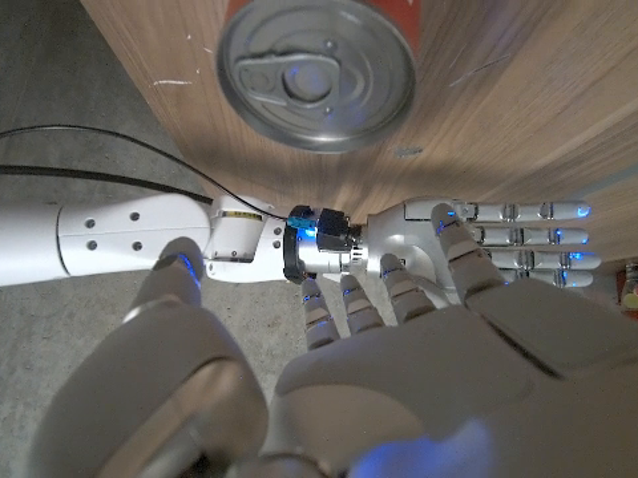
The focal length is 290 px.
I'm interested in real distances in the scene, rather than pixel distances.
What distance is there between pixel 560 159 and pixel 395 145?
0.495ft

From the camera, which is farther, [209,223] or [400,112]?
[209,223]

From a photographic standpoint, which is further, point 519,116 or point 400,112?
point 519,116

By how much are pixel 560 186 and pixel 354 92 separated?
13.17 inches

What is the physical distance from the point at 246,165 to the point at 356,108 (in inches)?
11.45

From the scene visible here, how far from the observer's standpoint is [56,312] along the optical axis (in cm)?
70.6

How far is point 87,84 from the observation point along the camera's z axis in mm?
825

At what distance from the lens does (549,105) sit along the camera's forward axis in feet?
0.748

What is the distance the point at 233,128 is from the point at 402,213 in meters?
0.189

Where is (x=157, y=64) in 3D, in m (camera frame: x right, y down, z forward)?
(-0.128, -0.127, 0.235)

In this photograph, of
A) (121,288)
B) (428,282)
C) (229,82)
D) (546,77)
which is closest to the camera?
(229,82)

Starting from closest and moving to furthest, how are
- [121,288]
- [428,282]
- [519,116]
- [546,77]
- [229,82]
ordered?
[229,82] < [546,77] < [519,116] < [428,282] < [121,288]

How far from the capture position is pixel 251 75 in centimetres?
9.6

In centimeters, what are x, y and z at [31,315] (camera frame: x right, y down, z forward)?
(-71.1, 17.4, 69.3)

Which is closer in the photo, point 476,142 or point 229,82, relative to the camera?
point 229,82

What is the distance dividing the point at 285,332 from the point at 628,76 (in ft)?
2.363

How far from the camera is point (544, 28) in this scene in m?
0.177

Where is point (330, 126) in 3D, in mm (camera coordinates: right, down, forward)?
(4, -40, 118)

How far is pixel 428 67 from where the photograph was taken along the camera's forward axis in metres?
0.209

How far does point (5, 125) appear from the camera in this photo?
2.494ft

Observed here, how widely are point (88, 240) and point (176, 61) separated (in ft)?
0.621

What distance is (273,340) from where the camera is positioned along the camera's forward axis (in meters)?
0.764

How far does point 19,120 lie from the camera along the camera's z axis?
30.34 inches
